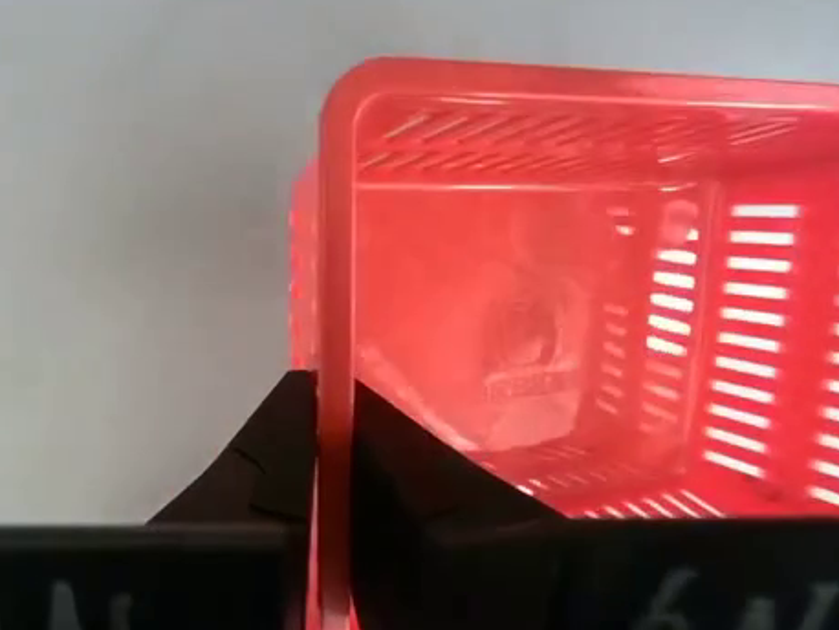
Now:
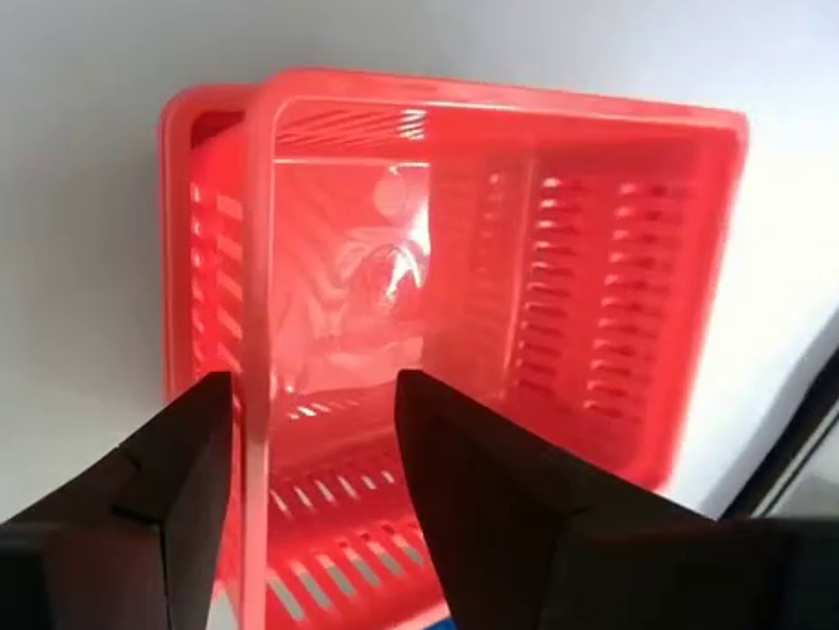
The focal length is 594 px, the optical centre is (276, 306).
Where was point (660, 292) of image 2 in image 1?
out of view
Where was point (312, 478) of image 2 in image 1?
out of view
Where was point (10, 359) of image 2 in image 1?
out of view
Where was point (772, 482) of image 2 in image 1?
out of view
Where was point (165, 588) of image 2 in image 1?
on the gripper
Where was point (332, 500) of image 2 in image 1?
out of view
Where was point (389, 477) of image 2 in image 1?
out of view
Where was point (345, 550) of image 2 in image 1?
out of view
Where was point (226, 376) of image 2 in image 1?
on the gripper
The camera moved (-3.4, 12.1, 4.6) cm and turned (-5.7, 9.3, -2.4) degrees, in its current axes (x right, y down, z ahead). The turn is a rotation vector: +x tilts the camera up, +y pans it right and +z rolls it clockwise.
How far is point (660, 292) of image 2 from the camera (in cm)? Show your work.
Match in image 1: out of view, so can't triangulate
Depth ≈ 18.1 cm
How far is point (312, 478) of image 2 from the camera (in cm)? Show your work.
Match in image 1: out of view, so can't triangulate
Depth ≈ 19.5 cm
